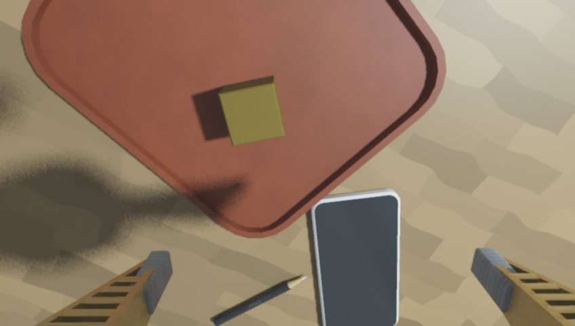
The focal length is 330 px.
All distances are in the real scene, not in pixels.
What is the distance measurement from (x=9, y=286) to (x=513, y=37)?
445 mm

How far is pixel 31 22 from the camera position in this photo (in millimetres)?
201

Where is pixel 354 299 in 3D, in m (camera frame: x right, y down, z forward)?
(0.060, 0.122, 0.296)

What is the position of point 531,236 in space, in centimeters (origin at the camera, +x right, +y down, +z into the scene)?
(21.0, 6.3, 28.5)

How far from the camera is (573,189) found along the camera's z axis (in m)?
0.27

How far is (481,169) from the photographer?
0.26 meters

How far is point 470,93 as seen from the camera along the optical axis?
0.774 feet

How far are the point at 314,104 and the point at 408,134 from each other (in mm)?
75

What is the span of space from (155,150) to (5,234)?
0.497ft

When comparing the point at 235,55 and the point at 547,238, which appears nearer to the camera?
the point at 235,55

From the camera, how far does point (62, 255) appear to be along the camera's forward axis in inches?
10.97

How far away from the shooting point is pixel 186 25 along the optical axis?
211 millimetres

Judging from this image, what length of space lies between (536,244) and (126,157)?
34.9 cm

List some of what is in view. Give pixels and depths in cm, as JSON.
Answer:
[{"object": "pen", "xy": [256, 301], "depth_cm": 29.5}, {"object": "tray", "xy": [210, 45], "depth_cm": 21.6}, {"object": "block", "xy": [252, 111], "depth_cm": 19.9}, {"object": "phone", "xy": [358, 257], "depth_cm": 27.8}]

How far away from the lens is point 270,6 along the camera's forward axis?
0.21 meters

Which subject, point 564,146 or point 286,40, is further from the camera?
point 564,146

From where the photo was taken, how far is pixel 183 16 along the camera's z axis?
0.21 meters

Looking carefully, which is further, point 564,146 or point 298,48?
point 564,146
